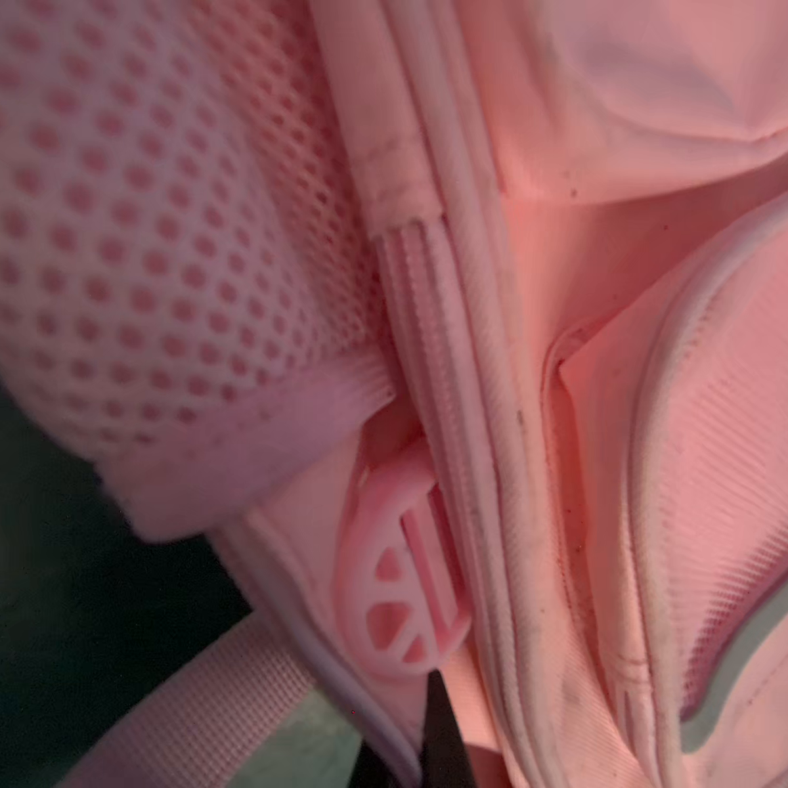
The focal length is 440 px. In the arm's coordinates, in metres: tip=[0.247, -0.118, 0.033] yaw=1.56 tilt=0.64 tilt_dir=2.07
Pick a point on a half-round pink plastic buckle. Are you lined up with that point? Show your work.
Half-round pink plastic buckle: at (402, 586)
Spot straight below the gripper: (412, 654)
Offset right in the picture ≈ -0.006 m
Offset up in the picture ≈ 0.020 m
Picture right, in the arm's axes = (cos(yaw), sin(yaw)) = (cos(1.56), sin(1.56)) = (0.011, 1.000)
Picture up, in the arm's axes = (-sin(yaw), cos(yaw)) = (-1.000, 0.011)
Move = offset right × picture right + offset up × picture up = -0.006 × (0.011, 1.000) + 0.020 × (-1.000, 0.011) = (-0.020, -0.006) m
Target = tip + move = (0.247, -0.118) + (-0.020, -0.006) = (0.227, -0.124) m
Distance to move = √((-0.020)² + (-0.006)²) = 0.021 m
Lined up (within 0.02 m)? 0.021 ≥ 0.02, so no
